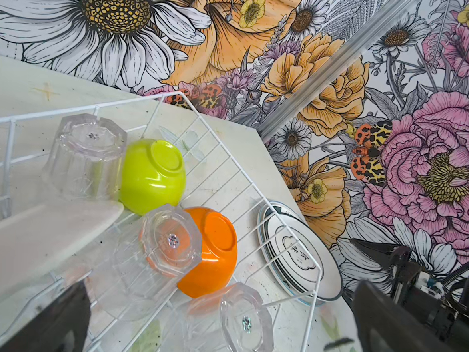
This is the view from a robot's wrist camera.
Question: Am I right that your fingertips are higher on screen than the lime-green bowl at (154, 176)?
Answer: no

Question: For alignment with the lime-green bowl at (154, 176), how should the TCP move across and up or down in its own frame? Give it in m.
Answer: left 0.083, down 0.099

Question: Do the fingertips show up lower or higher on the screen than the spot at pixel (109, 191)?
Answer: lower

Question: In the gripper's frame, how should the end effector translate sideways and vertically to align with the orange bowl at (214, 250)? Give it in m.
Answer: left 0.007, down 0.168

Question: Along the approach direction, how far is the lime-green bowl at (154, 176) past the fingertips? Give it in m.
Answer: 0.229

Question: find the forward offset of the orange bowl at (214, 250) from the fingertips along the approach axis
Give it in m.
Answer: 0.180

